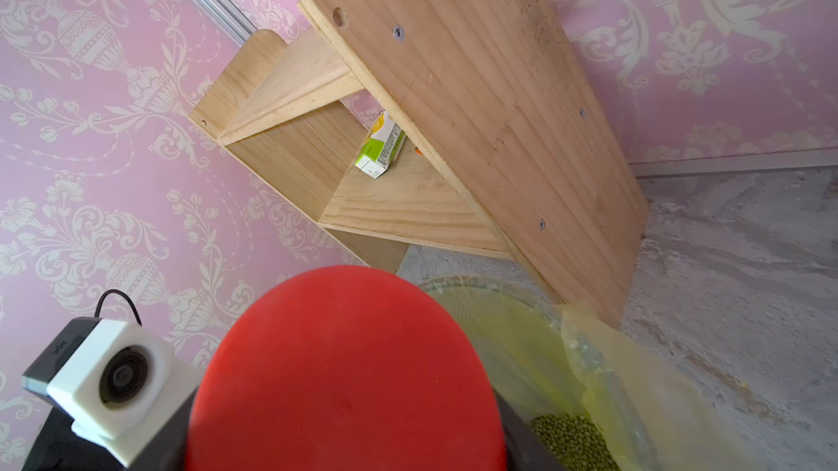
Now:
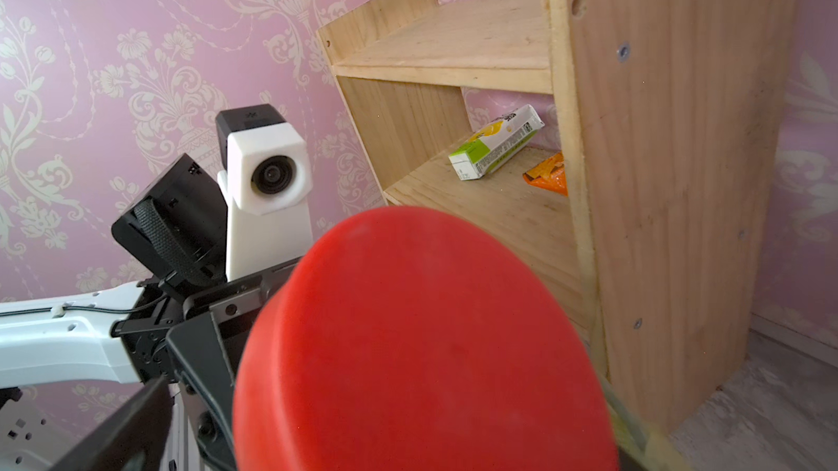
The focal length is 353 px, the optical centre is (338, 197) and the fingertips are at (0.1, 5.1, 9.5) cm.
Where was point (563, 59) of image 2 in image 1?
[354, 60]
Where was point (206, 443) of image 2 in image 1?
out of view
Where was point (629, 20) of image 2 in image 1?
[388, 8]
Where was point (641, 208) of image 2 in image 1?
[486, 137]
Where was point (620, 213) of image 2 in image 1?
[471, 149]
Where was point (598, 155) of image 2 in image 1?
[425, 116]
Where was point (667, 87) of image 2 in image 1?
[451, 40]
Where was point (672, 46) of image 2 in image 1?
[436, 9]
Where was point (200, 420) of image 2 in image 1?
out of view
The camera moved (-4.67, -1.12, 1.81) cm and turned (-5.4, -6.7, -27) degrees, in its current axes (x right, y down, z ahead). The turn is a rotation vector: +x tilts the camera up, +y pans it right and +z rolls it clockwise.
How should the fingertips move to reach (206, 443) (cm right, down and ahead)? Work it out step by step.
Same point in image 1: out of view, so can't triangulate
Estimated depth ≈ 15.6 cm
Right of the camera ≈ -5.8 cm
Down from the camera ≈ 10.2 cm
Offset = (right, down, depth) − fingertips = (-5.8, 10.2, 15.6) − (0.1, 5.1, 9.5) = (-5.9, 5.1, 6.1) cm
Between the fingers? no
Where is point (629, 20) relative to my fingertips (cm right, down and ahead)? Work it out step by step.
Same point in image 1: (388, 8)
Lens distortion: small, but non-square pixels can throw off triangulation
Estimated depth ≈ 18.8 cm
Right of the camera ≈ 15.5 cm
Down from the camera ≈ -8.8 cm
Offset = (right, down, depth) − fingertips = (15.5, -8.8, 18.8) − (0.1, 5.1, 9.5) = (15.4, -13.9, 9.3) cm
Between the fingers? no
